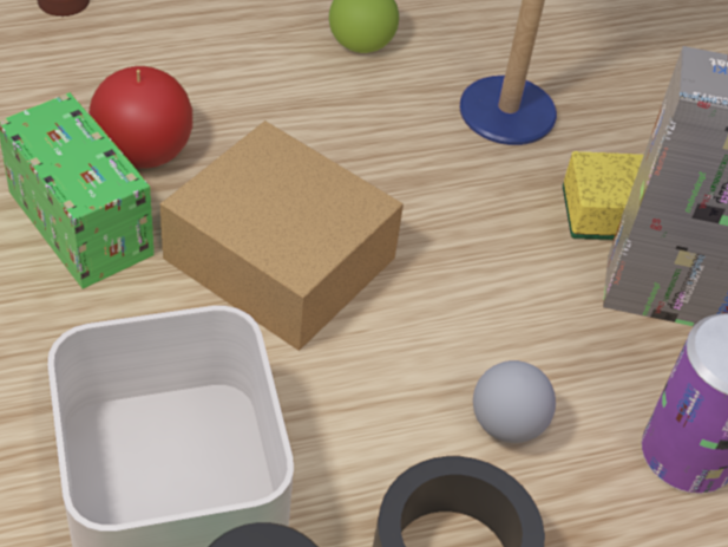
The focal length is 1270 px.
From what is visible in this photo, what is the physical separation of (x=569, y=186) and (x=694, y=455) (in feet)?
0.898

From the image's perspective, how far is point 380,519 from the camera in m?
0.785

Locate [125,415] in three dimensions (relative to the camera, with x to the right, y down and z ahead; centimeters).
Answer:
(-16.4, 9.8, 87.0)

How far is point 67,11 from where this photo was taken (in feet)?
3.729

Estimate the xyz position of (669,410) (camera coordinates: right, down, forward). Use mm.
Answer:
(200, 90, 835)

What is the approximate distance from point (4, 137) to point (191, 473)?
0.970 feet

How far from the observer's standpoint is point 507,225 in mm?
1021

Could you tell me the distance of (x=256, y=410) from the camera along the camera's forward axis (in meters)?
0.868

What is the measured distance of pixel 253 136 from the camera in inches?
38.22

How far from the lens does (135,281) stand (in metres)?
0.950

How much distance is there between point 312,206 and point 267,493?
0.216 meters

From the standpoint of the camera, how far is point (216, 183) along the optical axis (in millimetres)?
935

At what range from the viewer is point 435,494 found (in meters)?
0.826

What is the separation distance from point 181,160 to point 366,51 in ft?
0.670
